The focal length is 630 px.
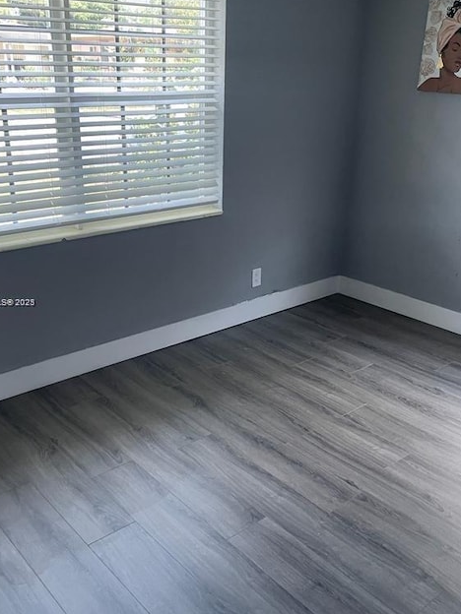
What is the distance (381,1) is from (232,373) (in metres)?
2.48

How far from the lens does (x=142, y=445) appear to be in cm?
271

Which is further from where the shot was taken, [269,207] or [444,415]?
[269,207]

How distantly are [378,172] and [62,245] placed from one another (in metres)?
2.21

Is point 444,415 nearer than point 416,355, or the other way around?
point 444,415

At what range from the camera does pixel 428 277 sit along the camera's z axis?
4.02 m

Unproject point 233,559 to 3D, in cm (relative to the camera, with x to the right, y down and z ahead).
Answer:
(1, 85, 211)

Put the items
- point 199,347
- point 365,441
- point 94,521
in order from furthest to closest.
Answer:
point 199,347
point 365,441
point 94,521

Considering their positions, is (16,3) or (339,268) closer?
(16,3)

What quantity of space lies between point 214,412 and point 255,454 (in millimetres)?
369

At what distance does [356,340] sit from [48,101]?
2177mm

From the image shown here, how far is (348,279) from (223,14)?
202cm

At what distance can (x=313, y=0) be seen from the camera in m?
3.65

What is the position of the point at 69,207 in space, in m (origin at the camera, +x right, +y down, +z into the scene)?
(-0.77, -0.48, 2.99)

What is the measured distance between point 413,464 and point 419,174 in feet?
6.61

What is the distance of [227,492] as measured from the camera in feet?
7.97

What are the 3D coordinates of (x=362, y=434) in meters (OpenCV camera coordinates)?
(0.59, 0.58, 2.84)

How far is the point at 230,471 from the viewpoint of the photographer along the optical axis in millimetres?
2550

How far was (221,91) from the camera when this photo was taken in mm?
3388

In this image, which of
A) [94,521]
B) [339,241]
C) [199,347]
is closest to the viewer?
[94,521]

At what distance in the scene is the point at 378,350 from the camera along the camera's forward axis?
3676mm

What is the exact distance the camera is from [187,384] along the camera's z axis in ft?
10.5

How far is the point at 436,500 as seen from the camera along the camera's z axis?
2426 millimetres
